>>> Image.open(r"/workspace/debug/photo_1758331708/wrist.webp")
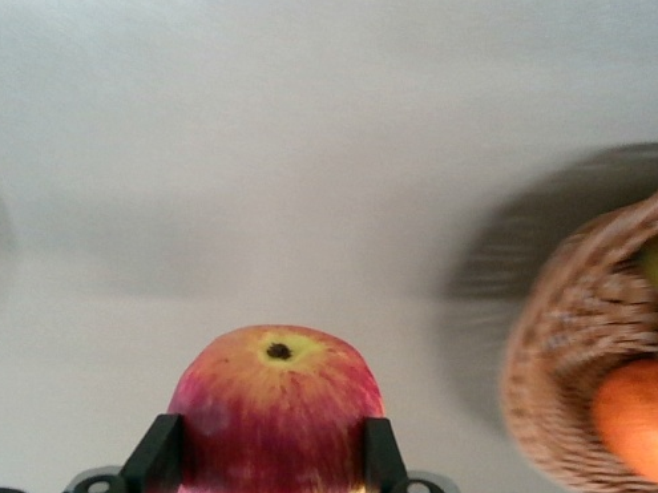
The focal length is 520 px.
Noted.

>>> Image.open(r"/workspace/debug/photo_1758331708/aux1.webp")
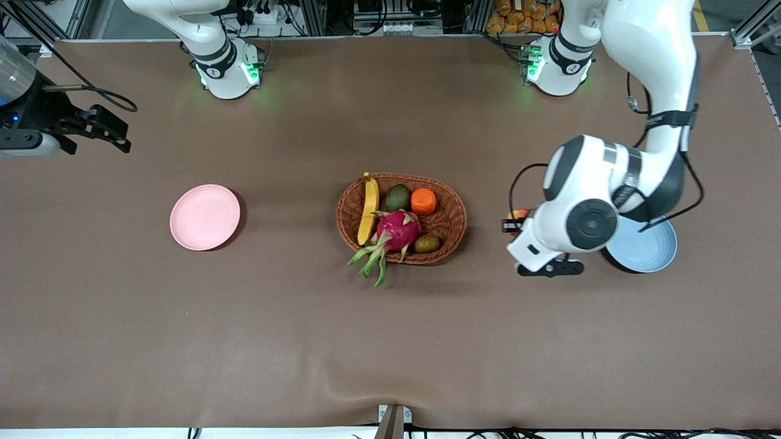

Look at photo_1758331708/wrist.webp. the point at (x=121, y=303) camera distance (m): 0.371
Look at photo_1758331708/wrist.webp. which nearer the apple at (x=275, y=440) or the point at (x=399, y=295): apple at (x=275, y=440)
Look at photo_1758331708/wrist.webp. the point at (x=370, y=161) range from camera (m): 0.319
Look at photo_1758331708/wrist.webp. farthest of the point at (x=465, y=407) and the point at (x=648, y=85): point at (x=465, y=407)
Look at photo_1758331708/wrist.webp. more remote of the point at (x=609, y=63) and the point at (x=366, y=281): point at (x=366, y=281)
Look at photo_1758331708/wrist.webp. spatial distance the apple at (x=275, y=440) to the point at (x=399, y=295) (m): 0.235
